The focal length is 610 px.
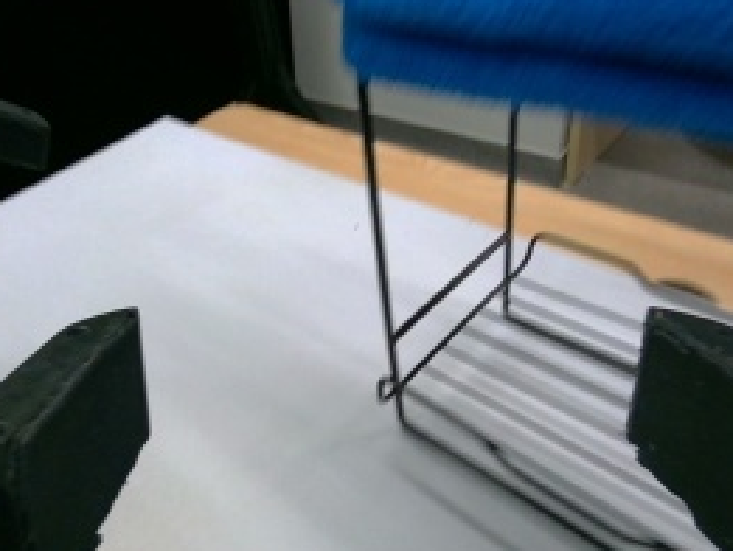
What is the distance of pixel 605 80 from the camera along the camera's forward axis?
0.12 meters

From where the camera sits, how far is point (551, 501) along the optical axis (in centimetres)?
28.7

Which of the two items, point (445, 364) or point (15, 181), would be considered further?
point (15, 181)

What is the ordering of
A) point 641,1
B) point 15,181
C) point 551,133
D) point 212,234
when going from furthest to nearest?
point 551,133 → point 15,181 → point 212,234 → point 641,1

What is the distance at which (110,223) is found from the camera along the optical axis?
0.53 m

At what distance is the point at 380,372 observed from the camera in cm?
36.1

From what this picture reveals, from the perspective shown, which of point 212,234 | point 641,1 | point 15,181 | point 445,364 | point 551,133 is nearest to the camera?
point 641,1

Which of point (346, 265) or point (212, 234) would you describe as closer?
point (346, 265)

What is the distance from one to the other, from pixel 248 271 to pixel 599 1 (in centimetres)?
36.7

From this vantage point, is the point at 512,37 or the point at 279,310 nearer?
the point at 512,37

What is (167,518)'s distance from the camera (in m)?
0.30

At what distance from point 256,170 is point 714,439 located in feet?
1.75

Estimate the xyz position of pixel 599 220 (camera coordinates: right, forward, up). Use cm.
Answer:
(18.0, 48.6, 4.2)

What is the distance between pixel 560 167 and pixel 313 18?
827mm

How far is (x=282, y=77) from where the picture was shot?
170.1 cm

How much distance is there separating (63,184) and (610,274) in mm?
513

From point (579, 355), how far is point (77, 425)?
325mm

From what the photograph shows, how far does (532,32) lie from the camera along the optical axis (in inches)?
4.91

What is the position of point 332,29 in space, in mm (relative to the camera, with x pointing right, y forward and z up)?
(-100, 1784, 710)

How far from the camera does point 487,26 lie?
0.13 meters

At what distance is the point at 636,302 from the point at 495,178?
0.20 m

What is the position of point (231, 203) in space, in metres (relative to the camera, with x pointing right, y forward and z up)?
(-0.119, 0.532, 0.063)

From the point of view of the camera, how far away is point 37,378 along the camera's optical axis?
0.07m
